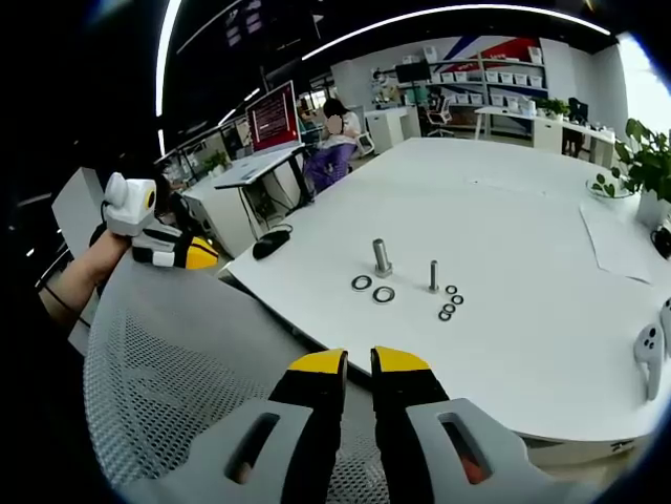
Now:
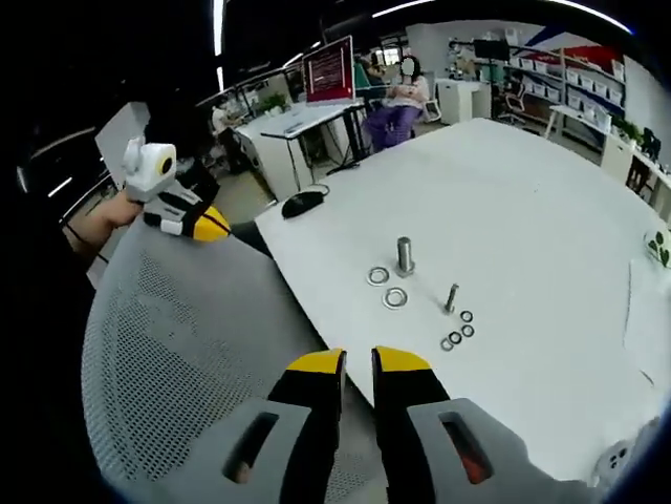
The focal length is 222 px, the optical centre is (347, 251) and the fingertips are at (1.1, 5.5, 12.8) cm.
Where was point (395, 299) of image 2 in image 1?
[383, 296]
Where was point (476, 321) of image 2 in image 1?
[461, 291]
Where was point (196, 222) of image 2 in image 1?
[187, 250]
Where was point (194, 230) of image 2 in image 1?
[186, 259]
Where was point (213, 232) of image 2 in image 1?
[205, 259]
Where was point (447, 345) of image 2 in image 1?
[444, 316]
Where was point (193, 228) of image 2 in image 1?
[185, 257]
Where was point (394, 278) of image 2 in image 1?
[377, 280]
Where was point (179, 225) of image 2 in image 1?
[172, 255]
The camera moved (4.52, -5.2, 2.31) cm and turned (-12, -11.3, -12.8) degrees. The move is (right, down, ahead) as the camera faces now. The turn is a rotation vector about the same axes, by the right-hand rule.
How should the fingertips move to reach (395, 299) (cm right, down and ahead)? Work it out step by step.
In image 1: (383, 296)
Lens distortion: small
With the camera's turn undone = (383, 296) rotated by (12, 11.3, 12.8) degrees = (422, 262)
Parallax in y = 262 − 299 = -37 px
Pixels from centre = 262 − 251 = 11 px
Depth = (focal length × move down − pixels from centre × move ahead) ÷ parallax = (222 × (-5.2) − 11 × 2.31) ÷ (-37) = (-1154.4 − 25.41) ÷ (-37) = -1179.81 ÷ (-37) = 31.9 cm
Right of the camera ≈ 7.1 cm
Down from the camera ≈ 7.2 cm
From the fingertips = (right, down, depth) − fingertips = (7.1, 7.2, 31.9) − (1.1, 5.5, 12.8) = (6.0, 1.7, 19.1) cm
Between the fingers? no
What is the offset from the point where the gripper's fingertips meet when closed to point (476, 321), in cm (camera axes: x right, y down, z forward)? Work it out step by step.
In image 1: (461, 291)
Lens distortion: too large to triangulate
Depth ≈ 25.6 cm
Right of the camera ≈ 17.6 cm
Down from the camera ≈ 9.6 cm
From the fingertips = (right, down, depth) − fingertips = (17.6, 9.6, 25.6) − (1.1, 5.5, 12.8) = (16.5, 4.1, 12.8) cm
Between the fingers? no
